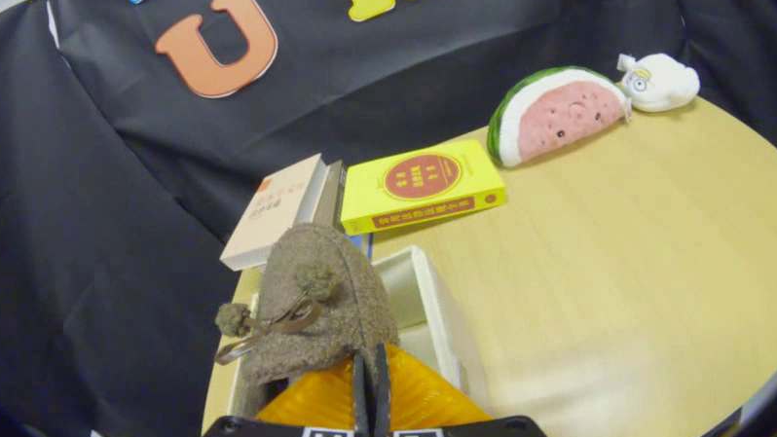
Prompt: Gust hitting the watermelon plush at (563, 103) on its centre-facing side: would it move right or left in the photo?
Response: Right

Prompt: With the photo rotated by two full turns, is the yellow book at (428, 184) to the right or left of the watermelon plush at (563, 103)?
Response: Left

